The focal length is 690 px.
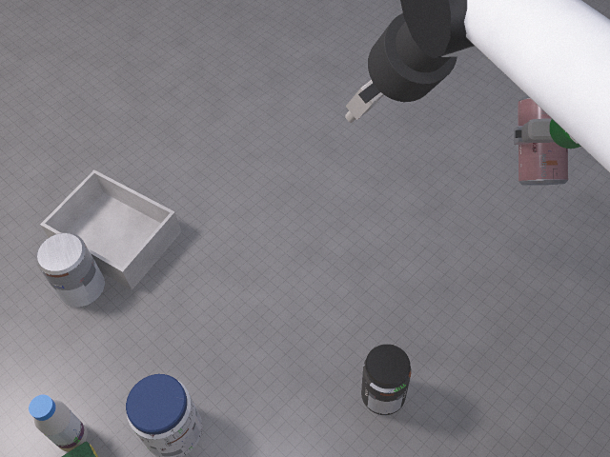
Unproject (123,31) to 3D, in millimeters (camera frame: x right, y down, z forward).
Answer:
(-384, -416, 1462)

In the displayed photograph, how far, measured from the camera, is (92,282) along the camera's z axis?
1.068 meters

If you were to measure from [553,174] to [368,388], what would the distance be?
38.4 cm

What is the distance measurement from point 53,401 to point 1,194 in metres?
0.490

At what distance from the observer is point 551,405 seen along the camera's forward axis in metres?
0.978

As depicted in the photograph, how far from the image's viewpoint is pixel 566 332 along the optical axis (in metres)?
1.039

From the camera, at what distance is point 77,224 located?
3.883 feet

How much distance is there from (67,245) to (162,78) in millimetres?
480

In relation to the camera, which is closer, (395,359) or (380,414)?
(395,359)

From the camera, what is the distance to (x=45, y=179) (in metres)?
1.246

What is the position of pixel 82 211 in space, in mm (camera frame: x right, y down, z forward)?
(-383, -29, 1191)

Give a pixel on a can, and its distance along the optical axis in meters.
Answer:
(71,269), 1.011 meters

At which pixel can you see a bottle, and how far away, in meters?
(57, 423), 0.895 meters

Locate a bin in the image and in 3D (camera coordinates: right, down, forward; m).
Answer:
(115, 227), at (-0.322, -0.002, 1.177)

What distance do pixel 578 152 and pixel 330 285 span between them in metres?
0.516

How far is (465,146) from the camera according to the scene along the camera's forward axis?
1249 millimetres

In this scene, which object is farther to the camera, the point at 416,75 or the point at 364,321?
the point at 364,321

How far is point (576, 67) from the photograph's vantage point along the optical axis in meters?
0.468

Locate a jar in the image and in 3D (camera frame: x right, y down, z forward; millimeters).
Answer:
[164,416], at (-177, 237, 870)

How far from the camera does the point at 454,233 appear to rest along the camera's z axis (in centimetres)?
114.5

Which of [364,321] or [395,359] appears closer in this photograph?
[395,359]
